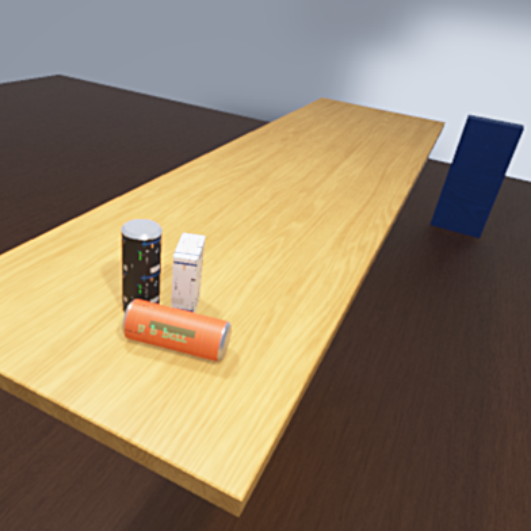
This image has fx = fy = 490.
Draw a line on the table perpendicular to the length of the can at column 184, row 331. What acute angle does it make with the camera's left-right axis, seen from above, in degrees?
about 84°
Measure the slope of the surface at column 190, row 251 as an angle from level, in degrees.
about 1°
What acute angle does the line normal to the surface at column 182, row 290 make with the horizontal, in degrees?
about 0°
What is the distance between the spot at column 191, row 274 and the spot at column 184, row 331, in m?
about 0.08 metres
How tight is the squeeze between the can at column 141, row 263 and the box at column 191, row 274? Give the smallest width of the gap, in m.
about 0.02 metres
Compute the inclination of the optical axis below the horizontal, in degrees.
about 30°
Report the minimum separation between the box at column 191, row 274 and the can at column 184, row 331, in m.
about 0.02 metres
